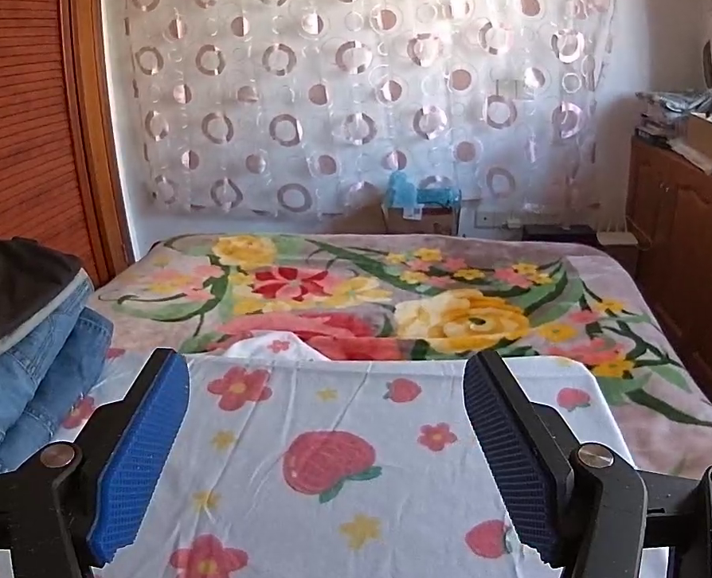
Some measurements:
**Question:** What's the range from the camera to point (30, 314)? No need to be exact.
**Answer:** 0.4 metres

**Question:** Compute the depth of point (209, 173) in camera coordinates. No need to be exact.
**Answer:** 2.1 metres

**Question:** How far from the camera would you say point (518, 289) is? No need to be exact.
**Answer:** 1.2 metres

**Question:** How far into the scene is point (35, 419), counting from the camera? No need to be exact.
**Answer:** 0.4 metres

**Question:** Say how far point (518, 289) is from point (513, 136). No need to be exact.
**Answer:** 0.9 metres

**Question:** Point (17, 105) vs point (620, 49), which is nearer the lens?
**Answer:** point (17, 105)

